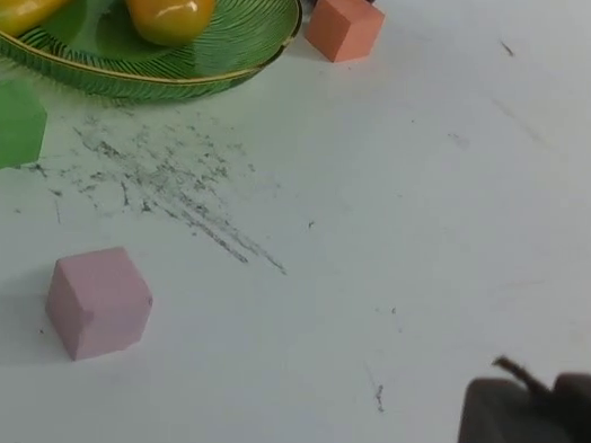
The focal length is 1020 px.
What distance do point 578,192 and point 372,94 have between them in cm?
15.0

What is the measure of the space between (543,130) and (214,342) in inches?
14.41

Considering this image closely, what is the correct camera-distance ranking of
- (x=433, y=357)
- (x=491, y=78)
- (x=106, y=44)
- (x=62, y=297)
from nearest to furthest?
(x=62, y=297), (x=433, y=357), (x=106, y=44), (x=491, y=78)

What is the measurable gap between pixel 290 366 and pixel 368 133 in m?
0.228

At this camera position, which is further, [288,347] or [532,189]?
[532,189]

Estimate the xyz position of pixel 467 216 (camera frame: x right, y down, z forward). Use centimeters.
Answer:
(10.5, -0.3, 65.3)

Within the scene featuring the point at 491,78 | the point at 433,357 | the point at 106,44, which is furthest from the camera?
the point at 491,78

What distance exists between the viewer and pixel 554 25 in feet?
2.992

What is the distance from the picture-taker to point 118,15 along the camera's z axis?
685mm

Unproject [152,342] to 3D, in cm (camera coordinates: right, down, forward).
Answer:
(-6.8, 5.8, 48.5)

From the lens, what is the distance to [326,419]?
489 millimetres

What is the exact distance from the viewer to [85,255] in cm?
46.3

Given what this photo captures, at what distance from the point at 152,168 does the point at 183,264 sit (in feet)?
0.252

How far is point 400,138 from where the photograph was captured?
69.7cm

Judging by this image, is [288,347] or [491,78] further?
[491,78]

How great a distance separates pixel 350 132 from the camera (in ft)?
2.234

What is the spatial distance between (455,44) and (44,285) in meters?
0.453

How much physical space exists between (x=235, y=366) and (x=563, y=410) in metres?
0.389

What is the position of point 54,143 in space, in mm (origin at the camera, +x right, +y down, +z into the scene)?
(-137, -44, 568)

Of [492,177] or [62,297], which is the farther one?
[492,177]

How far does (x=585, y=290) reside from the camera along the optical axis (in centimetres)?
63.8

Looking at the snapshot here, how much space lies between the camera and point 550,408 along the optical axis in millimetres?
110

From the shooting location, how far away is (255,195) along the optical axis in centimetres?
59.5
